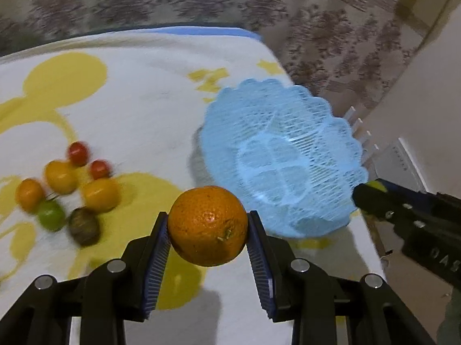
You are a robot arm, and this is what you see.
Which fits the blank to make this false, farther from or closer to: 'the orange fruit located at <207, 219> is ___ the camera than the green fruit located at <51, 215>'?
farther from
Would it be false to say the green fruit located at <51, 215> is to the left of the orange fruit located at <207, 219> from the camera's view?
no
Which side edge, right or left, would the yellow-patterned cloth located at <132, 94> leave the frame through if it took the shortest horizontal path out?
left
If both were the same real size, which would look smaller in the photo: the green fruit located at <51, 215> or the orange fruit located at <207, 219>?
the green fruit
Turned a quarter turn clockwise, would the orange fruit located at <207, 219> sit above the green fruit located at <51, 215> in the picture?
no
